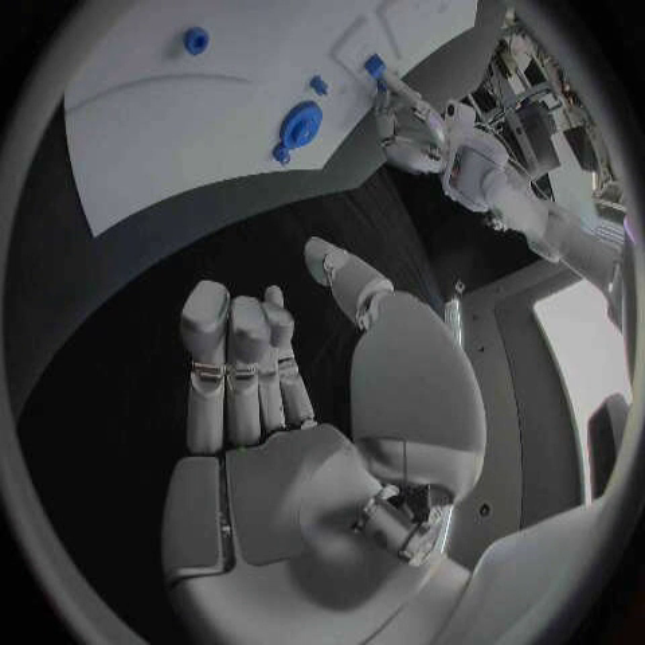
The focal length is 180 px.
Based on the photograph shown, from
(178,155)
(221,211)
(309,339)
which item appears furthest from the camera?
(309,339)

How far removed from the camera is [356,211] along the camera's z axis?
1265 mm

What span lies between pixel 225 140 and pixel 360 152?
0.402 m

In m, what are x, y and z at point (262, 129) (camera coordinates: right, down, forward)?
(-0.062, -0.176, 0.156)

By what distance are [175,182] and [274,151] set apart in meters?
0.133

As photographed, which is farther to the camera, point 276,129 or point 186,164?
point 276,129

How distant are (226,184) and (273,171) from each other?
0.082 metres

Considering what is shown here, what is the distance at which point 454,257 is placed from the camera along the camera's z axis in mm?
2348

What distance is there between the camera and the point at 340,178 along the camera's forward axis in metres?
0.491

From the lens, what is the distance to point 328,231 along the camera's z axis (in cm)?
98.4

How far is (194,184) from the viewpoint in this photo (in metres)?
0.151

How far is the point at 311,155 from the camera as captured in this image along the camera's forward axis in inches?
10.78

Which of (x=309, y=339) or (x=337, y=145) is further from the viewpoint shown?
(x=309, y=339)

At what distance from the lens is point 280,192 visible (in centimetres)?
33.4

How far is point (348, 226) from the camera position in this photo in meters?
1.144

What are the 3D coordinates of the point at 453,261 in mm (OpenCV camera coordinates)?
(2211, -784, 2372)

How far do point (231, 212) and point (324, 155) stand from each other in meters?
0.202

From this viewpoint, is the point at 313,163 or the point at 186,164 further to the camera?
the point at 313,163

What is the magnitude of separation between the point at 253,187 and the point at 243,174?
0.172 feet

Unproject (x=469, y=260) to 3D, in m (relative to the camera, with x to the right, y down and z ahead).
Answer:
(2.392, -0.776, 2.168)

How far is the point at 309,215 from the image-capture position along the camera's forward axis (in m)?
0.901

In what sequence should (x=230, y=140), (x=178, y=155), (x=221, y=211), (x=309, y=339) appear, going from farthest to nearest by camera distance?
(x=309, y=339) > (x=221, y=211) > (x=230, y=140) > (x=178, y=155)

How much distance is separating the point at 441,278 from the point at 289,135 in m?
3.164
